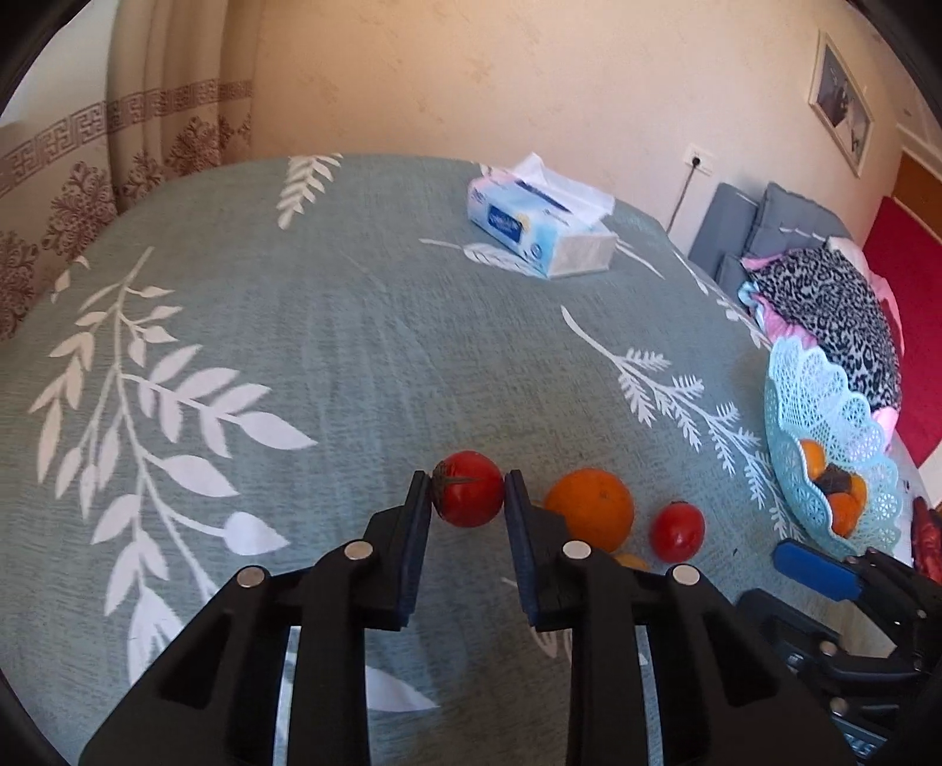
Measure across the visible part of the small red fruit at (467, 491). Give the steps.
Actual size: about 2.6 cm
Opposite edges: (467, 451), (467, 527)
Size in the image = 527 - 451 = 76 px
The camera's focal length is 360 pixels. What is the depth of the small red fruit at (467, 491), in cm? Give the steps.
Depth = focal length * actual size / size in the image = 360 * 2.6 / 76 = 12.3 cm
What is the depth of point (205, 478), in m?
0.125
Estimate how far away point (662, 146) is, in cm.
94.4
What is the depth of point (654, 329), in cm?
27.5
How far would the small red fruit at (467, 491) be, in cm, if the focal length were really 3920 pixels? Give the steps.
Depth = focal length * actual size / size in the image = 3920 * 2.6 / 76 = 134.1 cm
